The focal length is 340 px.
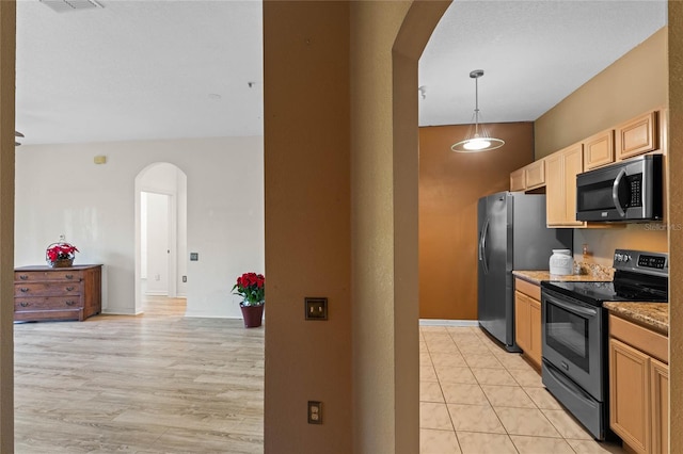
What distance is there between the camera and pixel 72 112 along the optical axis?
420 cm

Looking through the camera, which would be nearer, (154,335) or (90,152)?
(154,335)

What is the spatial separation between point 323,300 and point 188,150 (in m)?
4.73

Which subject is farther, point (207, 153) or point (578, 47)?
point (207, 153)

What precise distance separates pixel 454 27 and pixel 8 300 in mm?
2862

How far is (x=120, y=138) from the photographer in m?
5.38

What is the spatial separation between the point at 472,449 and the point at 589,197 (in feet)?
7.12

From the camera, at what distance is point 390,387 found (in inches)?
47.1

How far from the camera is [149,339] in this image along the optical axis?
14.1 ft

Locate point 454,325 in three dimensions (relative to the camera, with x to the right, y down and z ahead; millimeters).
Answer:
(1570, 1377, 4703)

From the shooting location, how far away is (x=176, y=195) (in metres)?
7.25

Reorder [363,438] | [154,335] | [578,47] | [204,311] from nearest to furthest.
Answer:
[363,438]
[578,47]
[154,335]
[204,311]

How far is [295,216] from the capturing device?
167 centimetres

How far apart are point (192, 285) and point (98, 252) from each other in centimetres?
179

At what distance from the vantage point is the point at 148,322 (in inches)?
202

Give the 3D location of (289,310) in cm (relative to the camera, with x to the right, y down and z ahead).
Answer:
(-26, 41, 167)

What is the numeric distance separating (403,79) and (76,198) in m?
6.46

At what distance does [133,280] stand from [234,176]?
2433mm

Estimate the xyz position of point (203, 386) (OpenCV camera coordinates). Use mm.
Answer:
(-1225, 1414, 2988)

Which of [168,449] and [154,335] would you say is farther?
[154,335]

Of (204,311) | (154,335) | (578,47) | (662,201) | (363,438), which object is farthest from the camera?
(204,311)

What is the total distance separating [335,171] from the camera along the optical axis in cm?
165

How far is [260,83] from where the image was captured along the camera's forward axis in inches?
135
